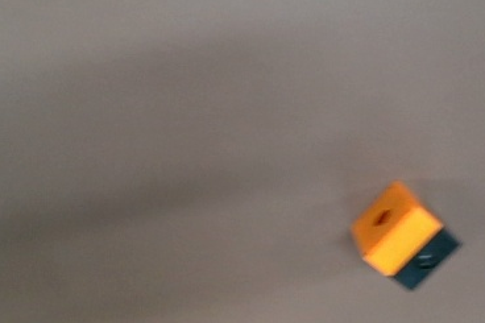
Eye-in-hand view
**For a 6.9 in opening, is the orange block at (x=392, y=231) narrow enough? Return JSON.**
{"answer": true}

